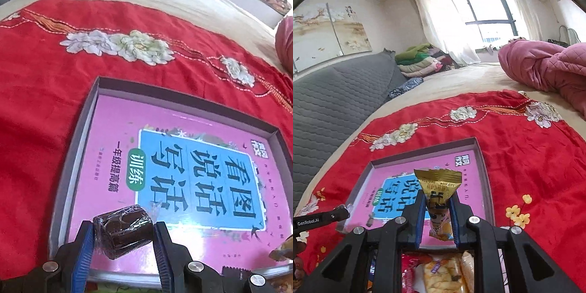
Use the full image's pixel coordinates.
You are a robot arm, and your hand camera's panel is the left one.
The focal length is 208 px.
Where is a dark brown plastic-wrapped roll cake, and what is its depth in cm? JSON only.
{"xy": [124, 234], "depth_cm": 10.9}
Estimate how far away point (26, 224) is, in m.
0.17
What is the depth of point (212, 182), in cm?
22.4
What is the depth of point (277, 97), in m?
0.37
